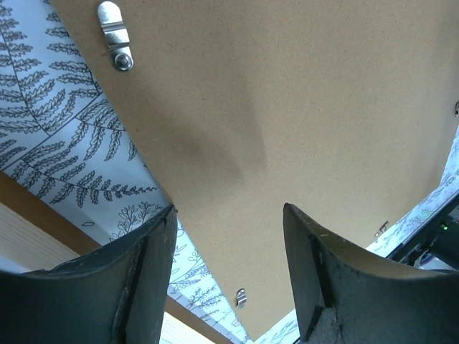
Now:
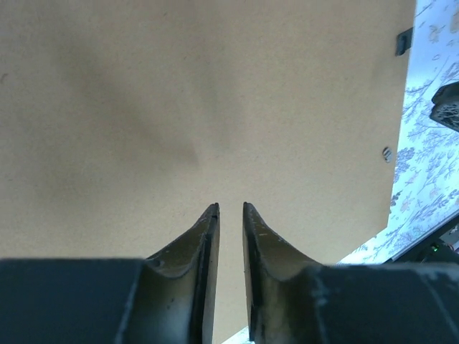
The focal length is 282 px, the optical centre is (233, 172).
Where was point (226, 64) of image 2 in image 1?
[205, 97]
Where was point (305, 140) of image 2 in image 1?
[304, 156]
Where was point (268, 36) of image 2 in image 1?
[251, 55]
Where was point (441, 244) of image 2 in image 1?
[450, 221]
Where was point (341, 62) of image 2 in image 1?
[337, 67]
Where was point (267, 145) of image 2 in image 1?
[263, 170]
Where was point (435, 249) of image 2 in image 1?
[445, 228]
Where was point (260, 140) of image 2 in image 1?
[255, 167]
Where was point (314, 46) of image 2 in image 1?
[305, 55]
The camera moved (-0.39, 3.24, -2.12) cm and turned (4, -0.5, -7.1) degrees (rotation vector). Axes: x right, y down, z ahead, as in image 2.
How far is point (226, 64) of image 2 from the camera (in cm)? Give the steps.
Same point in image 1: (205, 97)
Lens distortion: small
Corrected for the turn = (205, 97) rotated by (-4, 0.5, 7.1) degrees = (216, 115)
Disparity in y = 115 - 64 = 51 px
Pixels from centre = 115 - 172 = -57 px
Depth = (focal length × move down - pixels from centre × move ahead) / disparity = (282 × 3.24 - (-57) × (-2.12)) / 51 = (913.68 - 120.84) / 51 = 792.84 / 51 = 15.5 cm
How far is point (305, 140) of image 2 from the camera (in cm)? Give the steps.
Same point in image 1: (304, 156)
Lens distortion: small
Corrected for the turn = (304, 156) rotated by (-4, 0.5, 7.1) degrees = (307, 185)
Disparity in y = 185 - 140 = 45 px
Pixels from centre = 185 - 172 = 13 px
Depth = (focal length × move down - pixels from centre × move ahead) / disparity = (282 × 3.24 - 13 × (-2.12)) / 45 = (913.68 - (-27.56)) / 45 = 941.24 / 45 = 20.9 cm
